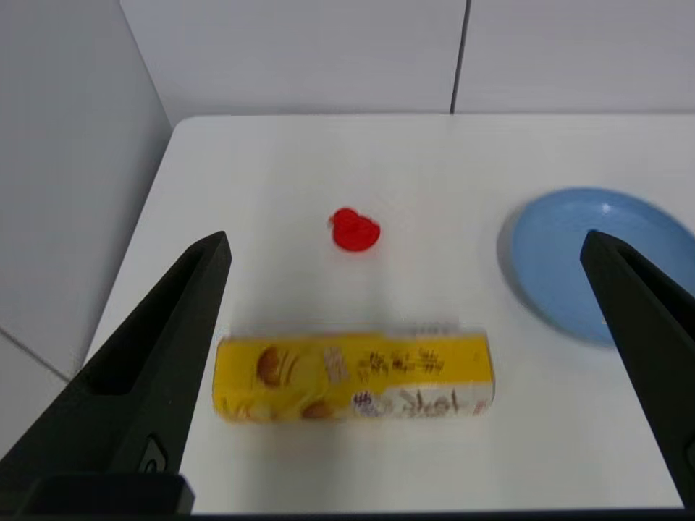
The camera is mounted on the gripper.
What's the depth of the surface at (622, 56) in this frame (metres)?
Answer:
0.564 m
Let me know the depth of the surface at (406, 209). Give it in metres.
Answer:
0.527 m
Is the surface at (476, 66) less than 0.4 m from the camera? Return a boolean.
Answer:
false
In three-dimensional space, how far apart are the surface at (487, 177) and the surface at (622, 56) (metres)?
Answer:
0.237 m
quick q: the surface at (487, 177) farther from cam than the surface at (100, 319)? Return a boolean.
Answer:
true
